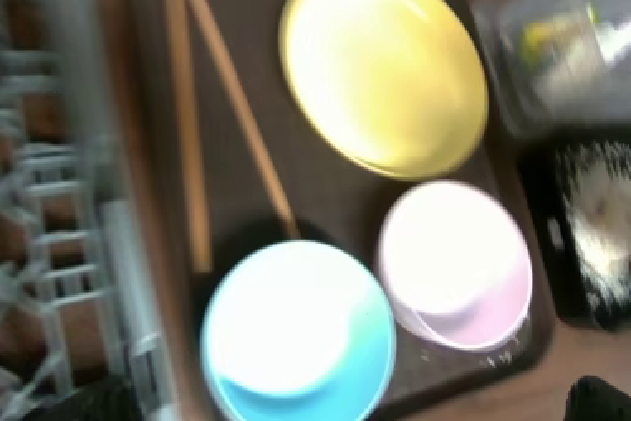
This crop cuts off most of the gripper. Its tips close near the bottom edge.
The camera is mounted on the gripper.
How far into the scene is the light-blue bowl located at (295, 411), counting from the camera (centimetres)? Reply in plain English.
The light-blue bowl has a depth from the camera of 34.2 cm.

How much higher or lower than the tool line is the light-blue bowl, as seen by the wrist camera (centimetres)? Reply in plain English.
From the hand camera's perspective, the light-blue bowl is offset from the gripper centerline by 19.0 cm down.

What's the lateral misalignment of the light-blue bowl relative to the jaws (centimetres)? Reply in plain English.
With respect to the gripper tips, the lateral displacement of the light-blue bowl is 3.1 cm to the left.

